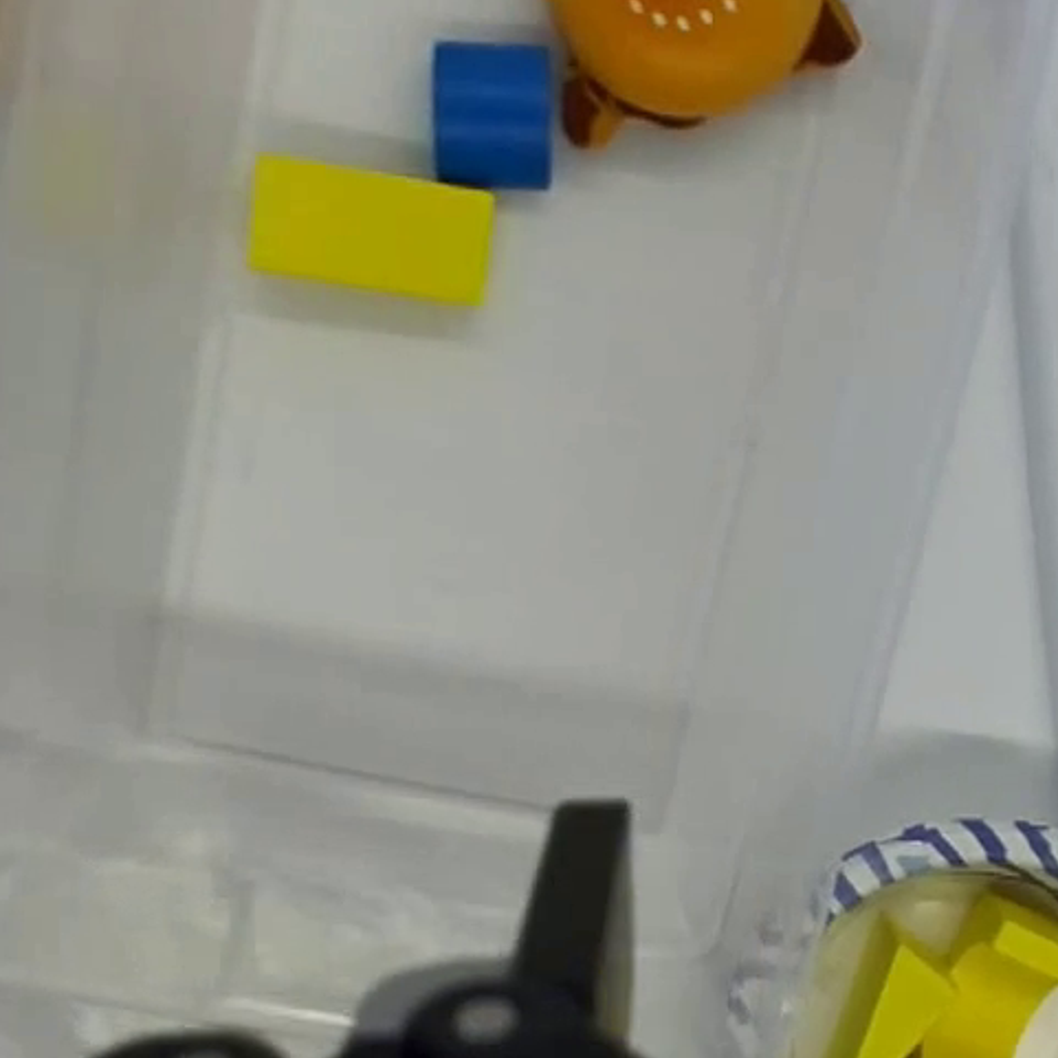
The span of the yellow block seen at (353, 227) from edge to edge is 28 mm.
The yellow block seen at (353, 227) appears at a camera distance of 402 mm.
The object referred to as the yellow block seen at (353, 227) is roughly 58 mm long.
